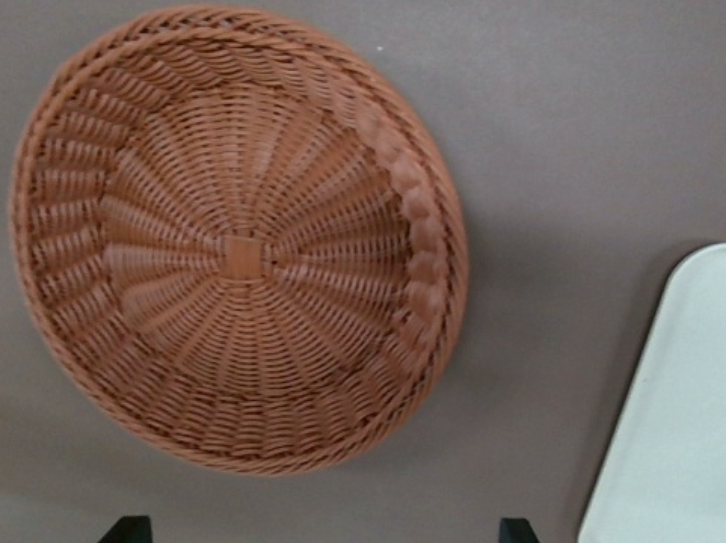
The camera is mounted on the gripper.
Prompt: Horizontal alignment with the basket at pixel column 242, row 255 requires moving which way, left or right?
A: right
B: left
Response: B

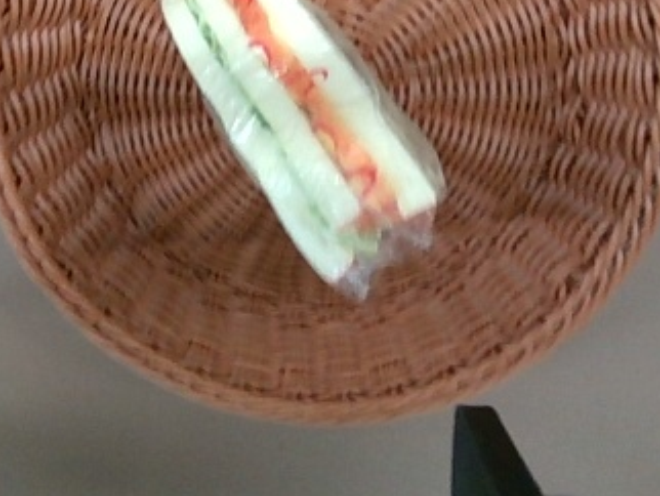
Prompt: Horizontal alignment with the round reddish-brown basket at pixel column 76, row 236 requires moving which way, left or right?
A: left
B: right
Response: A

